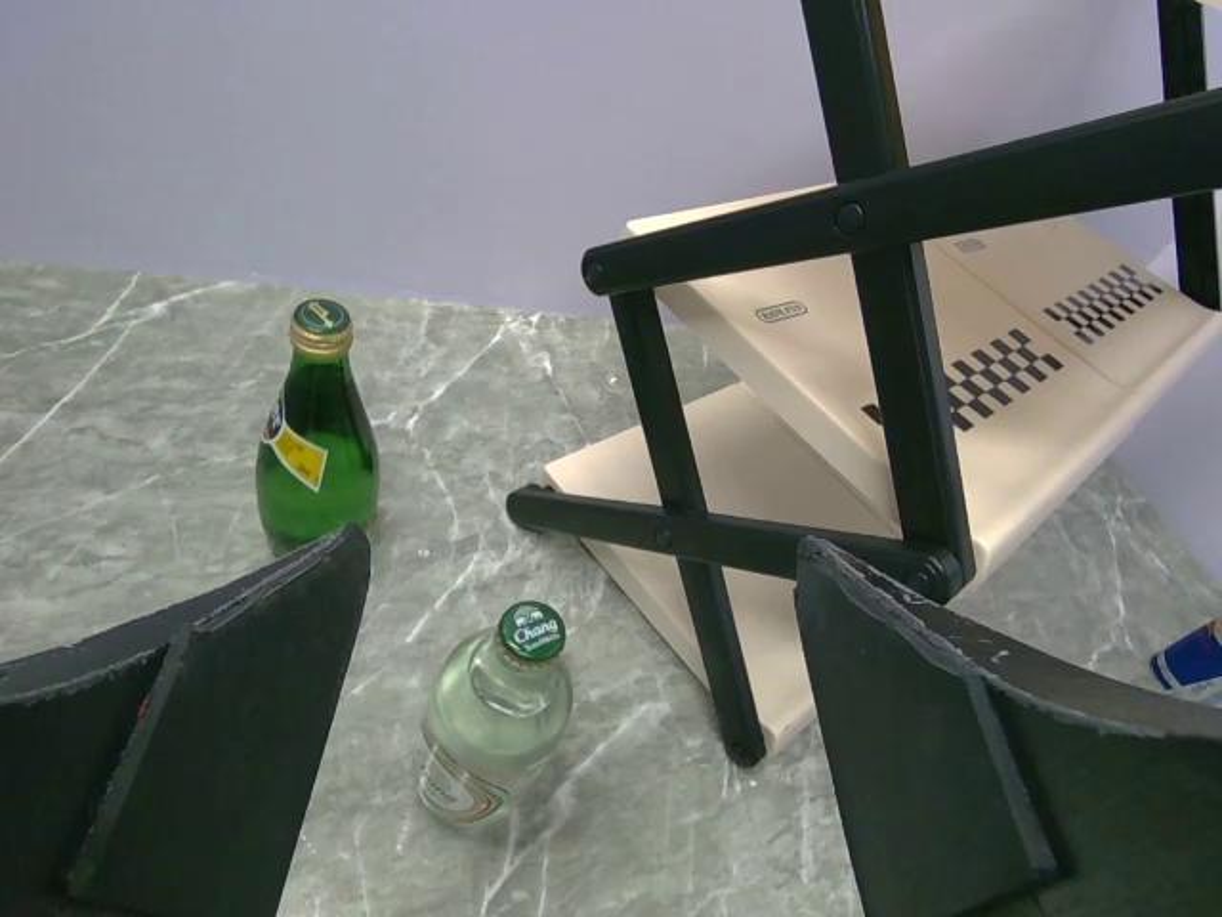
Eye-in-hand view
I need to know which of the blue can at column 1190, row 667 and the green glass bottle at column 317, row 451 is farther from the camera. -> the blue can
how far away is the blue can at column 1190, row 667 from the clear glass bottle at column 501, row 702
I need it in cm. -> 60cm
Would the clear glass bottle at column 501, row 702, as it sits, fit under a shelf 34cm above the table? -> yes
